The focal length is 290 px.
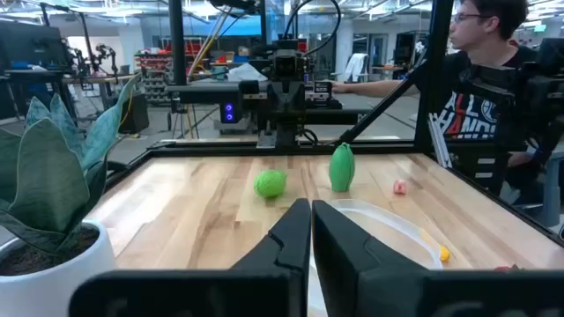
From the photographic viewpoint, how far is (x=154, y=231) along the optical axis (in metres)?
0.434

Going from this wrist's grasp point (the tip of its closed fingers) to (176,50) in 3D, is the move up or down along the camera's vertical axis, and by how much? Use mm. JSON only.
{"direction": "up", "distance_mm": 427}

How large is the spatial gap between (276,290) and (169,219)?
0.475 metres

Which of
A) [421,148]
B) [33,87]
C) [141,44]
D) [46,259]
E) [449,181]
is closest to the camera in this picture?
[46,259]

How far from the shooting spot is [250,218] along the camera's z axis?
460mm

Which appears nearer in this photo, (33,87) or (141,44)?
(33,87)

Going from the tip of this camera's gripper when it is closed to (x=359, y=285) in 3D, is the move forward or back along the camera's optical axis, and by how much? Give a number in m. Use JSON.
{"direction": "back", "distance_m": 0.053}

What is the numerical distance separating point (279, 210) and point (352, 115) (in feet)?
2.019

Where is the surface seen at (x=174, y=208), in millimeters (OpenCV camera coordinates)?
(-192, 83, 500)

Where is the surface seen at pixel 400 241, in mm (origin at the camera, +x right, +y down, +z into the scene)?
(150, 104, 367)

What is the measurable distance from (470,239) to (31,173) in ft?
1.627

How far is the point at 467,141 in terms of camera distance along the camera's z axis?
74.5 cm

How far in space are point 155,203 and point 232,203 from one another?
0.468ft

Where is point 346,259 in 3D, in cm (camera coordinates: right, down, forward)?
(1.4, 2.2, 6.3)

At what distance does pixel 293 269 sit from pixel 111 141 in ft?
0.888

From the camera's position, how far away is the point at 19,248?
0.266 meters

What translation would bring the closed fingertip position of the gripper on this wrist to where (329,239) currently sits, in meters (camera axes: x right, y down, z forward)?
(0.002, 0.002, -0.033)

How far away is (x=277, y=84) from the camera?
1.878 feet

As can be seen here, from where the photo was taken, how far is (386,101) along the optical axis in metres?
0.724

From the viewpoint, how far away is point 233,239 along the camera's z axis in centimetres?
41.2

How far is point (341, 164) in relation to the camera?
535mm

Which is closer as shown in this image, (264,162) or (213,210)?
(213,210)

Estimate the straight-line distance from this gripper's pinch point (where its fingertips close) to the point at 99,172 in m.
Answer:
0.256

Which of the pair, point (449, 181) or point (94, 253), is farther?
point (449, 181)

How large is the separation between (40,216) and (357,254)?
0.290 meters

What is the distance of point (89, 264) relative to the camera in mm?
273

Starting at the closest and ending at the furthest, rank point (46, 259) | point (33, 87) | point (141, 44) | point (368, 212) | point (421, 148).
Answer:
point (46, 259) → point (368, 212) → point (421, 148) → point (33, 87) → point (141, 44)
